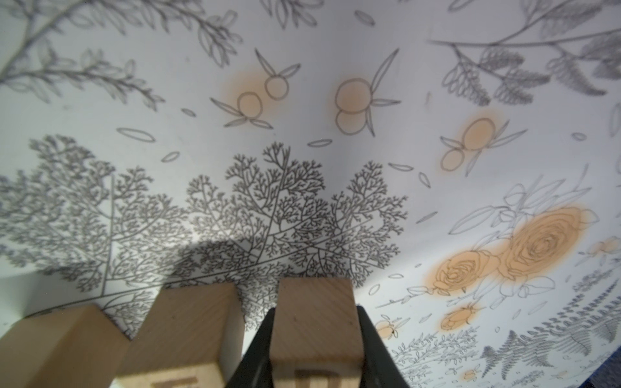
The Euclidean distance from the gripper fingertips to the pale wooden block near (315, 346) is 2.7 cm.
